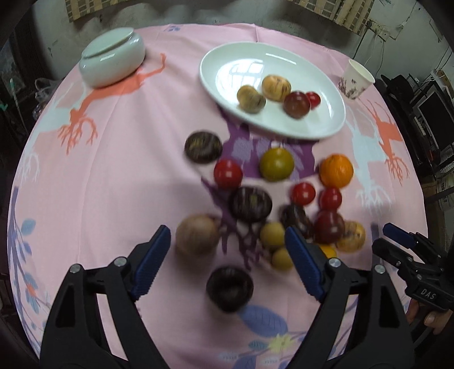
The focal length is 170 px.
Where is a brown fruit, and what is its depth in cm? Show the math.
Position in the image: (197, 238)
Edges: (175, 235), (219, 235)
Span in pixels = 219 − 175 = 44 px
Actual span ≈ 4.1 cm
Depth = focal length × actual span ÷ span in pixels = 170 × 4.1 ÷ 44 = 15.8 cm
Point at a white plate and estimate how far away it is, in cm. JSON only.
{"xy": [326, 125], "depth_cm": 23.7}
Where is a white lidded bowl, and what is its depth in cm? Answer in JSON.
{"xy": [112, 61], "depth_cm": 19.3}
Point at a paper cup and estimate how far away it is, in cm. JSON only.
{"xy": [355, 79], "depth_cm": 23.7}
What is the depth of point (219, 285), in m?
0.136
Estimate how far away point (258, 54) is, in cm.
28.4
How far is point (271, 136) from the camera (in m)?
0.224
